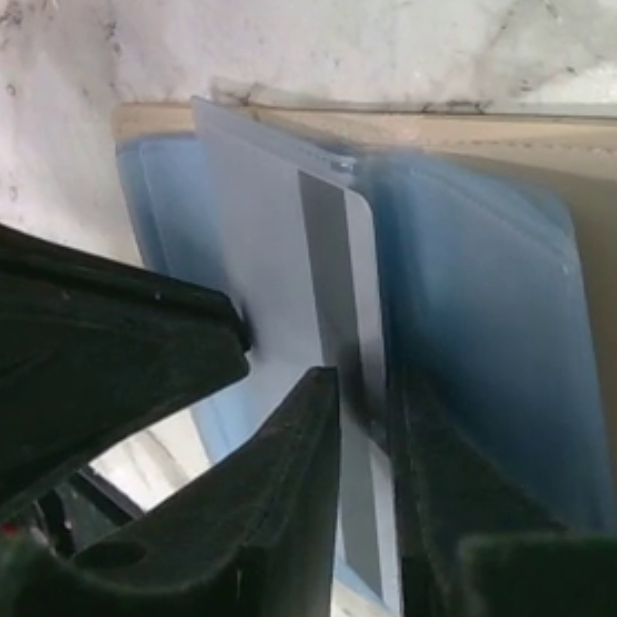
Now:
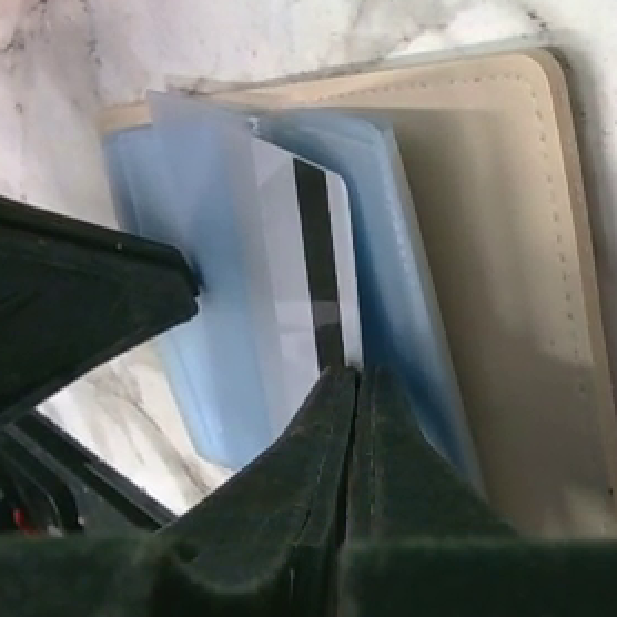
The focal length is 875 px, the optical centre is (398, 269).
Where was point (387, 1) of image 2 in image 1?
[547, 18]
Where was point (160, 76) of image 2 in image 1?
[203, 77]
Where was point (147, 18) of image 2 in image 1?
[187, 5]
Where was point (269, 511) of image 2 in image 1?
on the gripper
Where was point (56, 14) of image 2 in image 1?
out of view
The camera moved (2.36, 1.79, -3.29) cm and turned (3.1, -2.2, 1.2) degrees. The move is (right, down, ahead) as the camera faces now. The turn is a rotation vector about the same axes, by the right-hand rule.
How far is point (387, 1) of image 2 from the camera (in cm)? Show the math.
Match in image 1: (547, 18)
Lens distortion: small
With the camera's turn undone = (547, 18) rotated by (-3.1, 2.2, -1.2) degrees = (575, 64)
Shift in x = 575 - 387 = 188 px
Pixels from centre = 575 - 398 = 177 px
Depth = (focal length · move right - pixels from centre · move ahead) / shift = (875 · 2.36 - 177 · (-3.29)) / 188 = (2065 - (-582.33)) / 188 = 2647.33 / 188 = 14.1 cm
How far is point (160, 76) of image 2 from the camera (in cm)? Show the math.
Match in image 1: (203, 77)
Lens distortion: small
With the camera's turn undone = (203, 77) rotated by (-3.1, 2.2, -1.2) degrees = (236, 131)
Shift in x = 236 - 160 = 76 px
Pixels from centre = 236 - 398 = -162 px
Depth = (focal length · move right - pixels from centre · move ahead) / shift = (875 · 2.36 - (-162) · (-3.29)) / 76 = (2065 - 532.98) / 76 = 1532.02 / 76 = 20.2 cm
